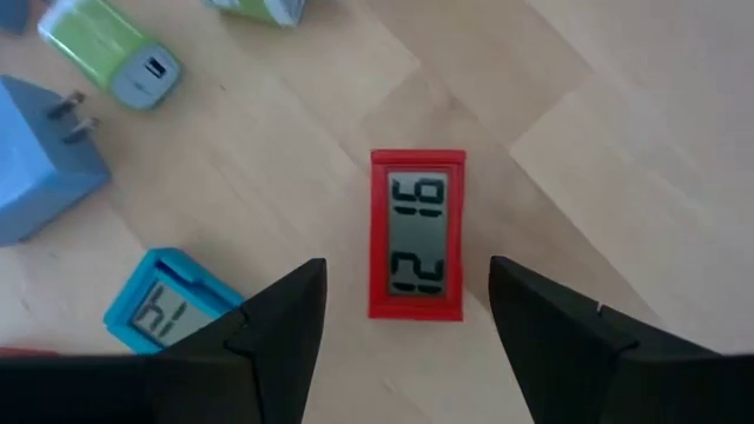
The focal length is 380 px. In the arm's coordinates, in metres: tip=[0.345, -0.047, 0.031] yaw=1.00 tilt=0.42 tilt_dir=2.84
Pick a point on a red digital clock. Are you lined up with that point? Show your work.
Red digital clock: at (417, 176)
Going straight down, the gripper lands at: (414, 264)
Offset right in the picture: about 0.001 m
Offset up in the picture: about 0.032 m
Picture right, in the arm's axes = (cos(yaw), sin(yaw)) = (cos(1.00), sin(1.00)) = (0.540, 0.841)
Picture up, in the arm's axes = (-sin(yaw), cos(yaw)) = (-0.841, 0.540)
Move = offset right * picture right + offset up * picture up = 0.001 * (0.540, 0.841) + 0.032 * (-0.841, 0.540) = (-0.026, 0.018) m
Goal = tip + move = (0.345, -0.047) + (-0.026, 0.018) = (0.319, -0.029) m
Length of the move = sqrt((-0.026)^2 + 0.018^2) = 0.032 m
Lined up (within 0.02 m)? 0.032 >= 0.02, so no
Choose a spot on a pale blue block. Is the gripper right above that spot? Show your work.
Pale blue block: at (53, 171)
Going straight down, the gripper lands at: (414, 264)
Offset right in the picture: about -0.134 m
Offset up in the picture: about 0.034 m
Picture right, in the arm's axes = (cos(yaw), sin(yaw)) = (cos(1.00), sin(1.00)) = (0.540, 0.841)
Picture up, in the arm's axes = (-sin(yaw), cos(yaw)) = (-0.841, 0.540)
Move = offset right * picture right + offset up * picture up = -0.134 * (0.540, 0.841) + 0.034 * (-0.841, 0.540) = (-0.101, -0.094) m
Goal = tip + move = (0.345, -0.047) + (-0.101, -0.094) = (0.244, -0.141) m
Length of the move = sqrt((-0.101)^2 + (-0.094)^2) = 0.138 m
Lined up (within 0.02 m)? 0.138 >= 0.02, so no
